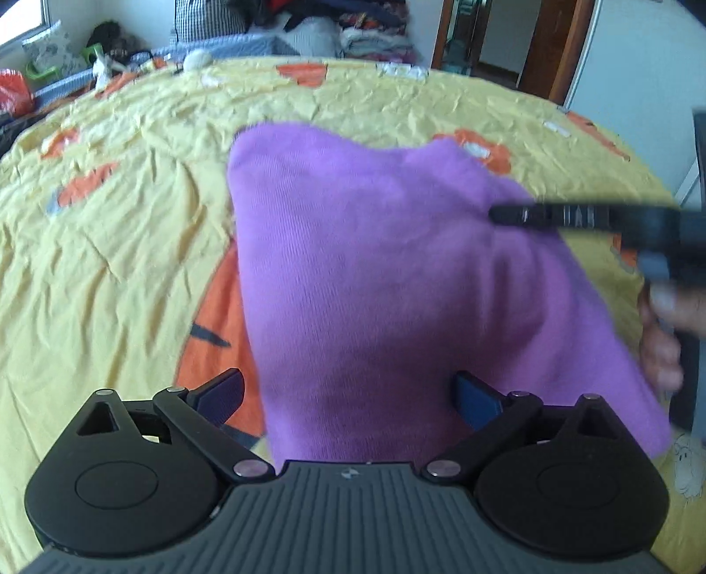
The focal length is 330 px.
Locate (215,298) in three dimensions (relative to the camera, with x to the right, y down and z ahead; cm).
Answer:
(-8.3, 0.1, 19.3)

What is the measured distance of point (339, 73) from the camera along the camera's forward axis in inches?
18.34

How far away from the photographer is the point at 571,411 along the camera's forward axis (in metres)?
0.075

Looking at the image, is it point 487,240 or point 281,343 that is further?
point 487,240

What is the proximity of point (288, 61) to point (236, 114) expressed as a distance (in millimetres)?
280

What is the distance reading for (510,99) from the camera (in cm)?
48.3

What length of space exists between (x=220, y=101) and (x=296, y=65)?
0.212 m

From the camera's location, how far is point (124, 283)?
19.0 centimetres

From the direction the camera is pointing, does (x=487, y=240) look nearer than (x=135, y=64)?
Yes

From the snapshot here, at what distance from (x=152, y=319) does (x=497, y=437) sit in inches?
7.57

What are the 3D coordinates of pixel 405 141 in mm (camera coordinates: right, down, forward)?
(60, -168, 325)

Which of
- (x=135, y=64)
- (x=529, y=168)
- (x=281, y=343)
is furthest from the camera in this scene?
(x=135, y=64)

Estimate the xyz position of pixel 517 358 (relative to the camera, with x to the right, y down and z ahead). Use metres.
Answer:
(0.090, 0.033, 0.159)

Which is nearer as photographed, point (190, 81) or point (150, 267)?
point (150, 267)

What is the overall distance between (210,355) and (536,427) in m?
0.160

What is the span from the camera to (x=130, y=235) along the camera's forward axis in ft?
0.708

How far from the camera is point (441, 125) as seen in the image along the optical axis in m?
0.364

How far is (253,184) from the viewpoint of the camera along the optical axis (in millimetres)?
196

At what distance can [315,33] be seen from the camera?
1340 mm

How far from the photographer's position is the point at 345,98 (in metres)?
0.392

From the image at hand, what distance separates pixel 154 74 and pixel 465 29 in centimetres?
400.0

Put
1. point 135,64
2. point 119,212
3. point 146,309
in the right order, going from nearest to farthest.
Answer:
1. point 146,309
2. point 119,212
3. point 135,64

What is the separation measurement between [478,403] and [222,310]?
150 millimetres
